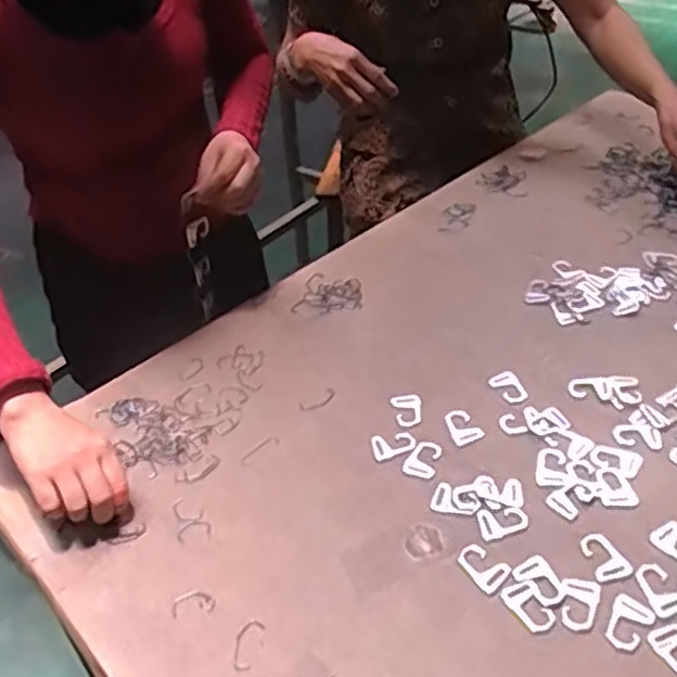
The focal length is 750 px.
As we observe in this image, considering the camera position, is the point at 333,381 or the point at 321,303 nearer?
the point at 333,381

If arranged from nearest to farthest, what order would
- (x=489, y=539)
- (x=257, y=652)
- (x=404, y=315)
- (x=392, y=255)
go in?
(x=257, y=652)
(x=489, y=539)
(x=404, y=315)
(x=392, y=255)

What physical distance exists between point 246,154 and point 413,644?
1.835ft

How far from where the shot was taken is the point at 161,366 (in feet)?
2.871

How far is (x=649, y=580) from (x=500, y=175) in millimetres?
747

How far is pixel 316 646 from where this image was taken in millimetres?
591

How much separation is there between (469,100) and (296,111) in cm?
111.9

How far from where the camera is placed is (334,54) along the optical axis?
1.167 m

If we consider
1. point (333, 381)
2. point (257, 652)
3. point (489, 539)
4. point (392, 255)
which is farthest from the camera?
point (392, 255)

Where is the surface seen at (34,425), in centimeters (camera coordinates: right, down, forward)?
(-28.1, 8.0, 69.3)

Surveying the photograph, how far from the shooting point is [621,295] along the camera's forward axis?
3.014 feet

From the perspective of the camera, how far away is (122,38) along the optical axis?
32.82 inches

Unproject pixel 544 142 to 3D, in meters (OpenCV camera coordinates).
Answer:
(0.358, -0.341, 1.287)

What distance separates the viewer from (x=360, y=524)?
2.231 ft

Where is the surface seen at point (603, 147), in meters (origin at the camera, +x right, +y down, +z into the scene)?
(0.452, -0.326, 1.260)

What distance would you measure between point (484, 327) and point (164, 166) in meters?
0.486

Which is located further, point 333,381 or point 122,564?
point 333,381

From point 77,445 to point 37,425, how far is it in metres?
0.048

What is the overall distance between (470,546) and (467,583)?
0.033 meters

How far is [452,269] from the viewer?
98.8cm

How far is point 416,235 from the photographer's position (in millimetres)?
1067

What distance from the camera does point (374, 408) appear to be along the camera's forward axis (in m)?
0.791

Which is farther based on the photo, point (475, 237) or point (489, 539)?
point (475, 237)
